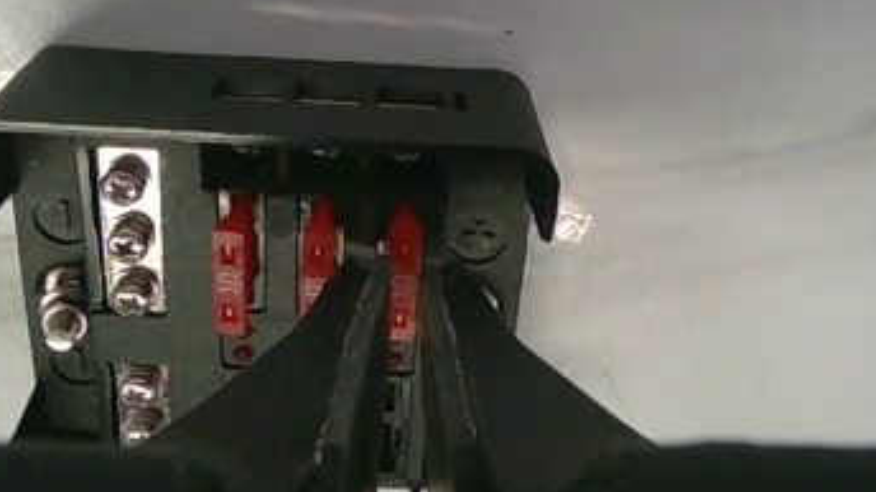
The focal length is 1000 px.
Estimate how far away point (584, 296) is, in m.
0.19
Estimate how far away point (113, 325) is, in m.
0.17
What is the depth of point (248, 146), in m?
0.14
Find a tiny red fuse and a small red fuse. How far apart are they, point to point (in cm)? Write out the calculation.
Tiny red fuse: at (238, 230), depth ≈ 15.5 cm
Small red fuse: at (406, 240), depth ≈ 15.5 cm
Difference across the image ≈ 2.6 cm
Depth difference = 15.5 - 15.5 = 0.0 cm
Straight-line distance = √(difference across the image² + depth difference²) = √(2.6² + 0.0²) = 2.6 cm
